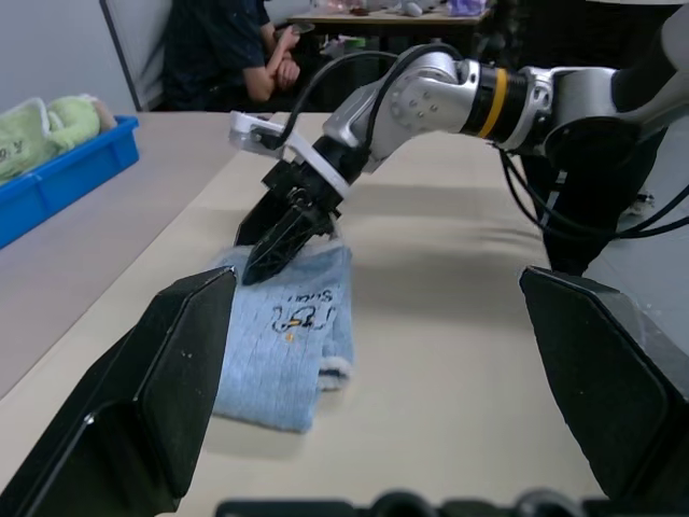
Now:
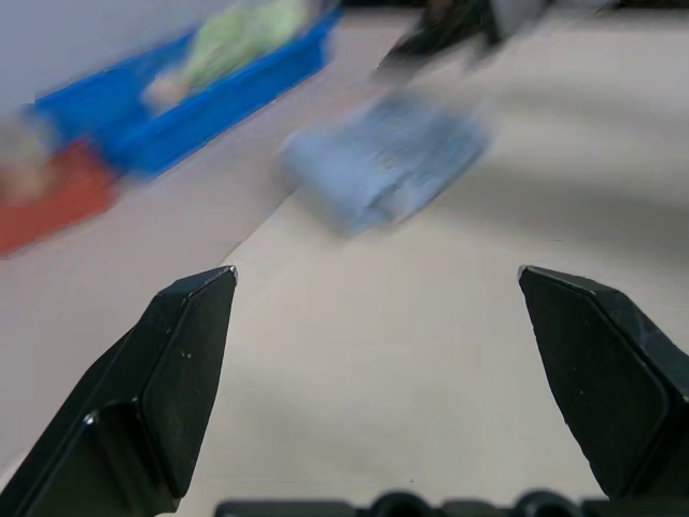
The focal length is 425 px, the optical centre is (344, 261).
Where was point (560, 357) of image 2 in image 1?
on the gripper
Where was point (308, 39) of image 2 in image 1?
[120, 130]
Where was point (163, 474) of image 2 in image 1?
on the gripper
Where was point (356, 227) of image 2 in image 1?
hidden
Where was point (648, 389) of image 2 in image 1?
on the gripper
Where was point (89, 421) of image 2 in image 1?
on the gripper
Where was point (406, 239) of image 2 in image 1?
hidden
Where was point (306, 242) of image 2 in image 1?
hidden
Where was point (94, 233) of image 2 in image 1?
out of view
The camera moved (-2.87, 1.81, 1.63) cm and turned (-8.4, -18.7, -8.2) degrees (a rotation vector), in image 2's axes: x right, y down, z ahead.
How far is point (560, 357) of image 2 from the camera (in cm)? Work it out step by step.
Same point in image 1: it moves with the camera, so can't triangulate
Depth by eye ~ 8.6 cm
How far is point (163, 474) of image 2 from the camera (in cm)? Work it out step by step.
Same point in image 1: it moves with the camera, so can't triangulate
Depth by eye ~ 6.5 cm
